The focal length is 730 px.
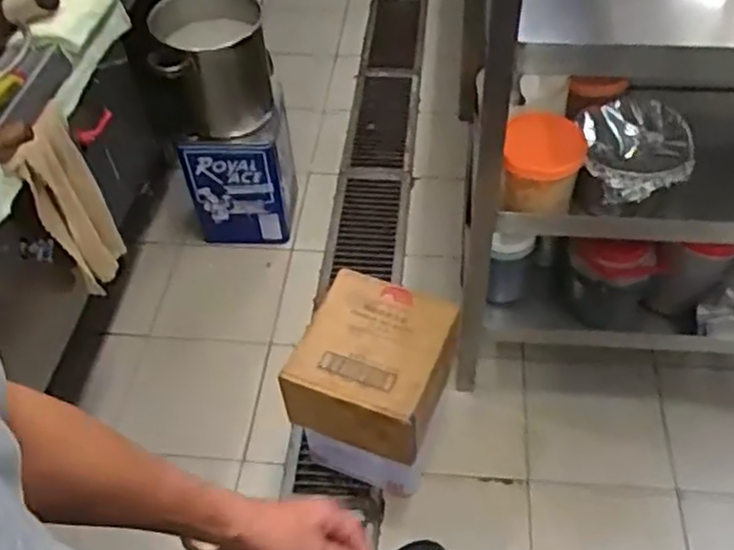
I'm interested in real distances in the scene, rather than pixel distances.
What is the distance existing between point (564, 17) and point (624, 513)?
95.5cm

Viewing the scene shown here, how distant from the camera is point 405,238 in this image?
2188mm

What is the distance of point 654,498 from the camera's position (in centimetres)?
143.6

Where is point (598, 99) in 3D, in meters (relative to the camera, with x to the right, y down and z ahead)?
(0.406, -0.308, 1.256)

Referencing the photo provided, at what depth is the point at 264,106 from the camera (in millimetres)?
1643

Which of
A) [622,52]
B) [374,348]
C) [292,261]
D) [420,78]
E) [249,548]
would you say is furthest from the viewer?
[420,78]

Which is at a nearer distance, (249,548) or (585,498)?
(249,548)

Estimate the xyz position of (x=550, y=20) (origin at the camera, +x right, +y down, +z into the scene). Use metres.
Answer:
(0.308, -0.428, 1.202)

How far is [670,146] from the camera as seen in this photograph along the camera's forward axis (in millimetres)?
1171

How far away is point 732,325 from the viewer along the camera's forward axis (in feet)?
4.55

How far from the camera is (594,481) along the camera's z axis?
4.906ft

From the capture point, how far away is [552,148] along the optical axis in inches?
49.74

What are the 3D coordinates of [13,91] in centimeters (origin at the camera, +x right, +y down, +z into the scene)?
(-51.8, -27.0, 107.5)

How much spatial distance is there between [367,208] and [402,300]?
639 millimetres

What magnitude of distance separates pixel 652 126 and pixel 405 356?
1.918ft

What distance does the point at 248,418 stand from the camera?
1.78 metres

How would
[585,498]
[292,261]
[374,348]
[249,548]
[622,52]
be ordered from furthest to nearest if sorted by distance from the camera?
[292,261], [585,498], [374,348], [622,52], [249,548]

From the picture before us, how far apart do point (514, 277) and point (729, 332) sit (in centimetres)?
43.4

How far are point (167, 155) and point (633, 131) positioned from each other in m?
1.40

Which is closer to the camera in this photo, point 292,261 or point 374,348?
point 374,348

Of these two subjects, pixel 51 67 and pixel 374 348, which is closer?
pixel 51 67

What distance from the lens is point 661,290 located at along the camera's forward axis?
1.43 meters

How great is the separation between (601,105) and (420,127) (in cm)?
98.9
